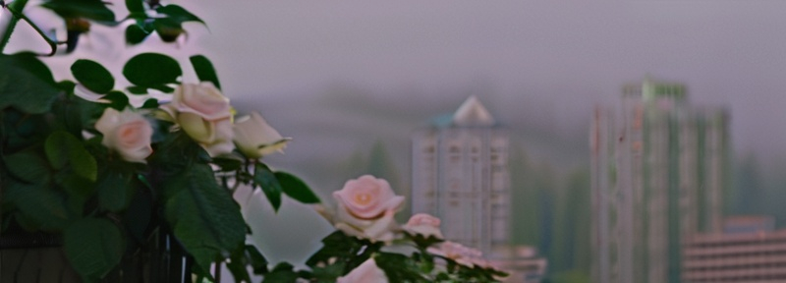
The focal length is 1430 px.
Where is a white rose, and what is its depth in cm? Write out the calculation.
Position in the image: (203, 116)
Opposite edges: (180, 85), (231, 151)
Size in pixels = √((231 - 180)² + (151 - 85)²) = 83 px
Real size ≈ 6.6 cm
Distance from the camera = focal length · real size / size in pixels = 1430 · 6.6 / 83 = 113.7 cm
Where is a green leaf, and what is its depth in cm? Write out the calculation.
Position in the image: (202, 214)
Opposite edges: (181, 172), (222, 256)
Size in pixels = √((222 - 181)² + (256 - 172)²) = 93 px
Real size ≈ 7.3 cm
Distance from the camera = focal length · real size / size in pixels = 1430 · 7.3 / 93 = 112.2 cm
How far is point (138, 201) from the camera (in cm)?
112.3
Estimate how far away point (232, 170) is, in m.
1.193
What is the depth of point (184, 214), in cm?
110.4
